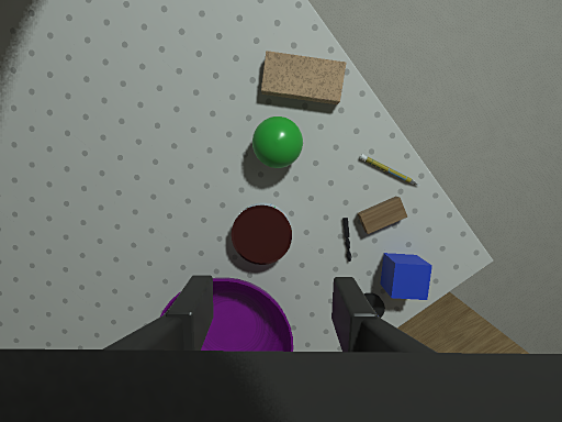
Work out how far the ball at [277, 142] is from the camera's viewpoint.
(A) 375 millimetres (B) 187 millimetres
A
Work out how far the block at [382, 214] is from the camera's viewpoint.
(A) 436 millimetres (B) 895 millimetres
A
Work out how far the box at [303, 77] is from the camera's viewpoint.
(A) 857 millimetres (B) 406 millimetres (C) 1810 millimetres (D) 3820 millimetres
B
Work out how far the can at [261, 233] is from the camera's viewpoint.
(A) 425 millimetres (B) 194 millimetres
A
